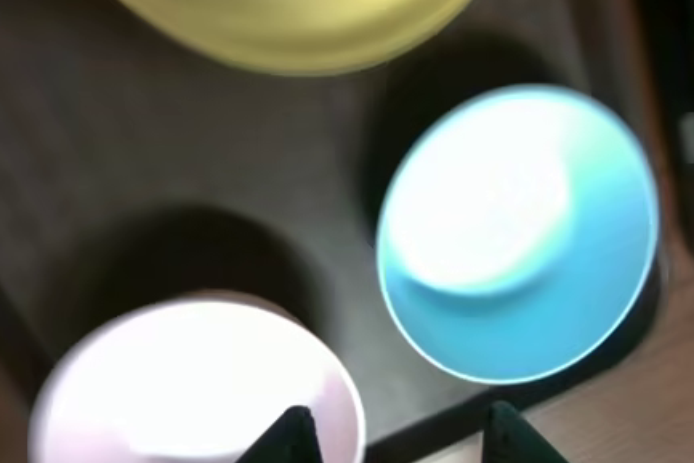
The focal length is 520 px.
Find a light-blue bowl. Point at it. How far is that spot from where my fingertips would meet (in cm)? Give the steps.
Where the fingertips would meet: at (385, 431), depth ~ 9.5 cm
Light-blue bowl: at (508, 305), depth ~ 25.2 cm
Forward = object depth - fingertip depth = 25.2 - 9.5 = 15.7 cm
Right of the fingertips ~ 5.8 cm
Down from the fingertips ~ -0.6 cm
Straight-line distance = sqrt(forward**2 + right**2 + down**2) = sqrt(15.7**2 + 5.8**2 + (-0.6)**2) = 16.7 cm
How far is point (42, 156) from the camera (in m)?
0.205
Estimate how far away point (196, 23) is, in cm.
19.8
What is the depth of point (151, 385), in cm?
22.4
